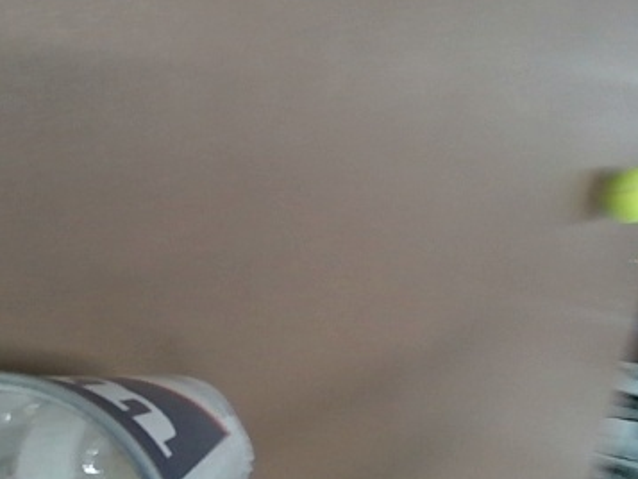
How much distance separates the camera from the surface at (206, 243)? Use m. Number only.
0.37

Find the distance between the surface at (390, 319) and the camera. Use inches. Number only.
21

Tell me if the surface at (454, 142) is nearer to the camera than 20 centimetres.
No.

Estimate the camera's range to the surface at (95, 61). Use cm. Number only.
30

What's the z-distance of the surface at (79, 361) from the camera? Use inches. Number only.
13

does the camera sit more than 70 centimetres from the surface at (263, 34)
No.

